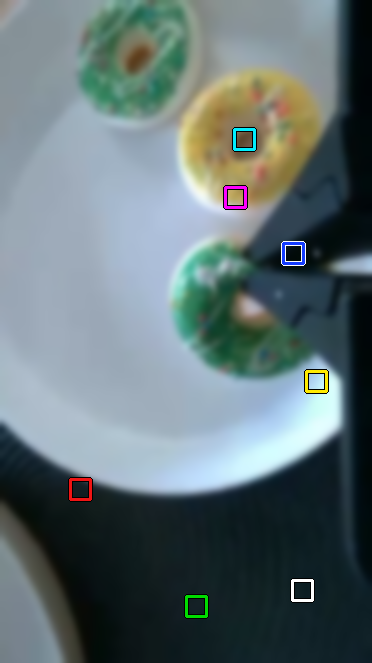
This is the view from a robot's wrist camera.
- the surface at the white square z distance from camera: 0.154 m
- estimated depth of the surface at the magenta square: 0.130 m
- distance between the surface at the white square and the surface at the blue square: 0.137 m
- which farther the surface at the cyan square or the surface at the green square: the surface at the green square
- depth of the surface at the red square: 0.185 m
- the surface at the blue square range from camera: 0.081 m
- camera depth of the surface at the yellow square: 0.129 m
